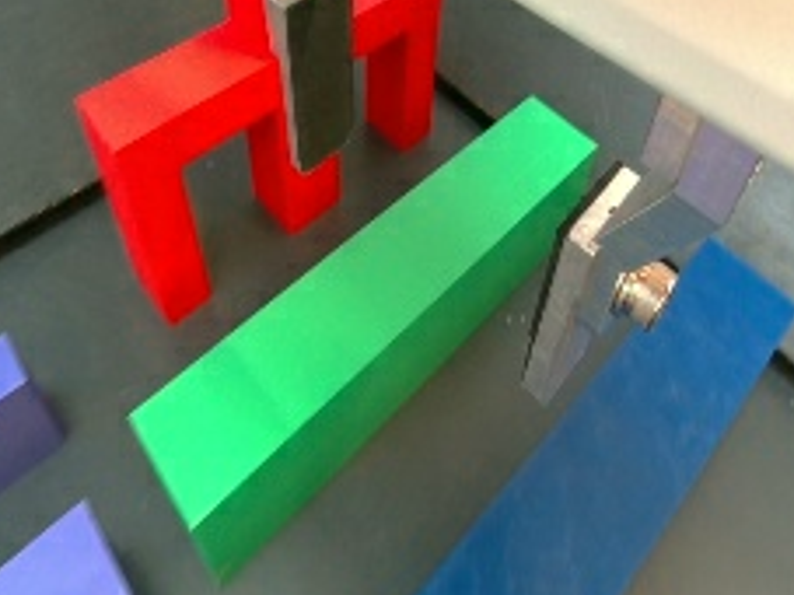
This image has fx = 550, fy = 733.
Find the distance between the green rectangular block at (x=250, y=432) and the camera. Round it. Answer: Around 17 centimeters.
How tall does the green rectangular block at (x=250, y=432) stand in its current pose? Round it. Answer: It's 4 centimeters tall.
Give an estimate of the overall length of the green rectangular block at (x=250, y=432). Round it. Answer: About 20 centimeters.
